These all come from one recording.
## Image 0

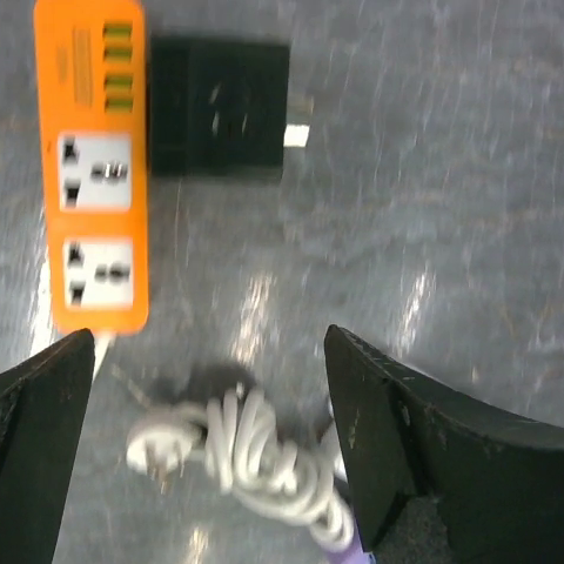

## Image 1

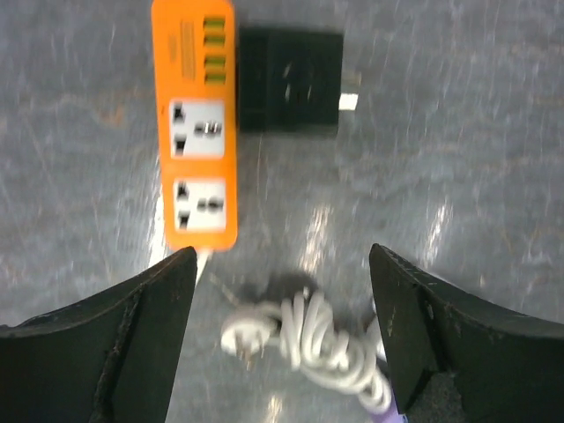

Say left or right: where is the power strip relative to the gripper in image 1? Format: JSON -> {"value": "left"}
